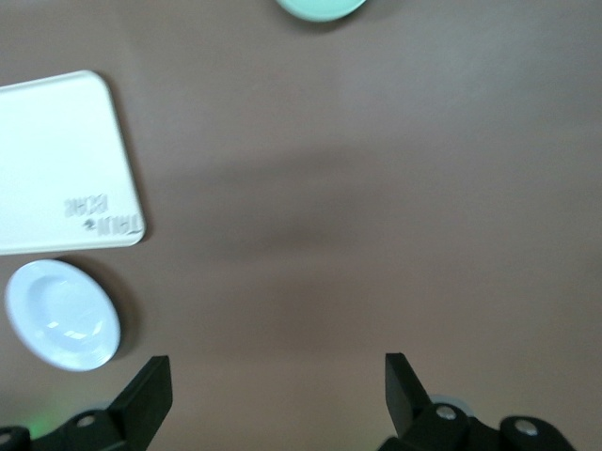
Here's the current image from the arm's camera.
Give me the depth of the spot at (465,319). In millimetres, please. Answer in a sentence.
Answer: Looking through the camera, the spot at (465,319) is about 525 millimetres away.
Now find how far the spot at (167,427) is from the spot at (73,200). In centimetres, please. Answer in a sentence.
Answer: distance from the spot at (73,200) to the spot at (167,427) is roughly 47.3 centimetres
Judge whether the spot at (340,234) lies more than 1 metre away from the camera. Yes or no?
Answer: No.
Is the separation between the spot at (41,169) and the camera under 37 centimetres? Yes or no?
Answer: No.
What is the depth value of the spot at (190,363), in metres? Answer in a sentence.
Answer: The spot at (190,363) has a depth from the camera of 0.653 metres.
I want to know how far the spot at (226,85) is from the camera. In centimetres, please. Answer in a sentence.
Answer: Seen from the camera, the spot at (226,85) lies at a depth of 49.1 centimetres.
